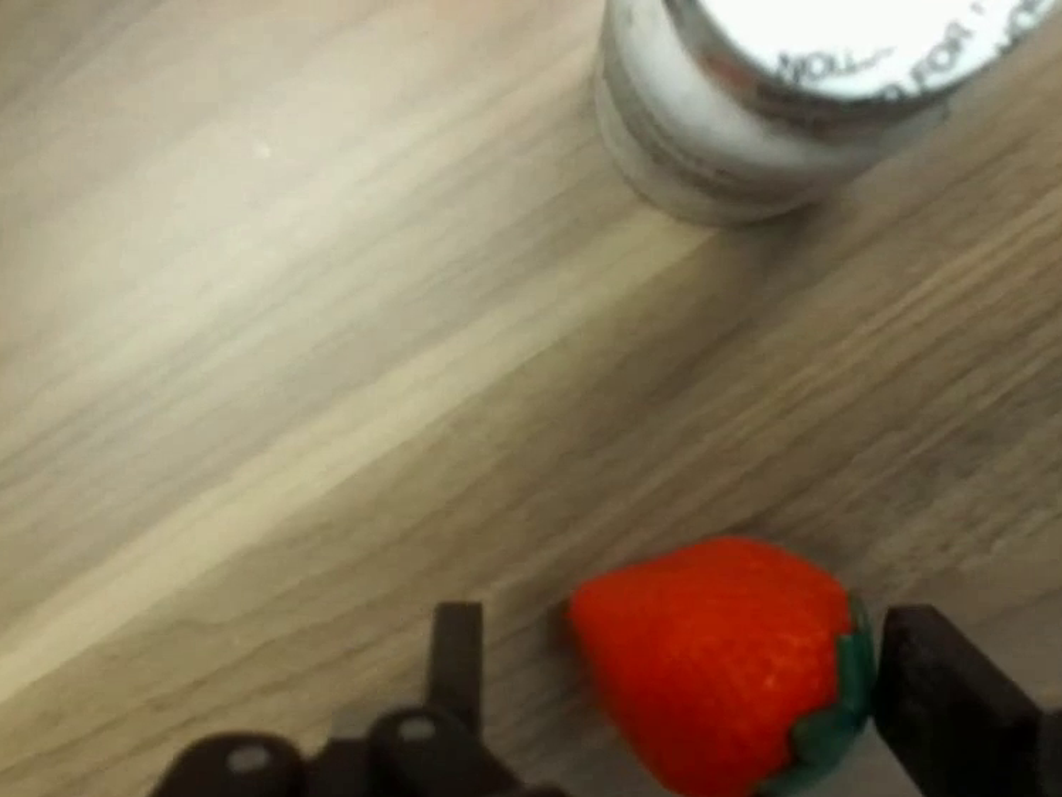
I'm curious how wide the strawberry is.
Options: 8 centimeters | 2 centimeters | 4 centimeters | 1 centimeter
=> 4 centimeters
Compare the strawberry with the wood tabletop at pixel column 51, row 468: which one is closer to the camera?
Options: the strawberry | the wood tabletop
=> the strawberry
